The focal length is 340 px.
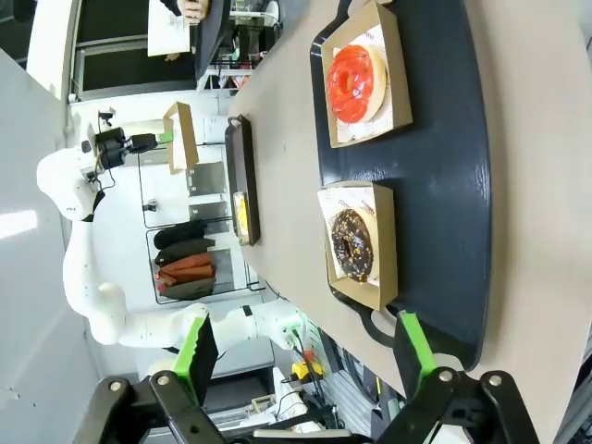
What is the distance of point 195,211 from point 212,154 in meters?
0.81

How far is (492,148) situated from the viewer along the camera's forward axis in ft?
0.78

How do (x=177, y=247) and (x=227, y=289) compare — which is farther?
(x=227, y=289)

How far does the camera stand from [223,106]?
14.449 ft

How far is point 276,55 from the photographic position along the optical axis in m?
0.66

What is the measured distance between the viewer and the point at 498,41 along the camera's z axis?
8.10 inches

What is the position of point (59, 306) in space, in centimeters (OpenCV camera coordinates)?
(-261.0, 86.3, 298.1)

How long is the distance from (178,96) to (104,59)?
130.2 centimetres

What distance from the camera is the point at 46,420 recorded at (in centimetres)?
201.4

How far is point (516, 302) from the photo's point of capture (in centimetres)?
23.3

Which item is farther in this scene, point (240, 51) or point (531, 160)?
point (240, 51)

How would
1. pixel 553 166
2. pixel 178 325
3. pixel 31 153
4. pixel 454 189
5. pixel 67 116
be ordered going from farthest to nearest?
pixel 67 116 → pixel 31 153 → pixel 178 325 → pixel 454 189 → pixel 553 166

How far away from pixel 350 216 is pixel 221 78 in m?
3.78

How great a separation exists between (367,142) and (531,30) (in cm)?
24.6

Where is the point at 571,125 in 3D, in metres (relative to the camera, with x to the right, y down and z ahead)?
(0.189, -0.071, 0.167)

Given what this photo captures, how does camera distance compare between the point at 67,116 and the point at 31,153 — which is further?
the point at 67,116

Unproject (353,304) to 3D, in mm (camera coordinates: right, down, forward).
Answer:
(79, 105, 451)

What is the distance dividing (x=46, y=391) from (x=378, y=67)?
3.46 metres

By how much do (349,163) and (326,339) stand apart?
66.5cm

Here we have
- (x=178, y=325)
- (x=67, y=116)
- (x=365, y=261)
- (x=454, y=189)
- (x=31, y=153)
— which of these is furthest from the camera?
(x=67, y=116)

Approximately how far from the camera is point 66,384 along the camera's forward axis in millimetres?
2656

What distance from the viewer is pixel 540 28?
0.544 feet

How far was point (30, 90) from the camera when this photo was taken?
2.47 metres
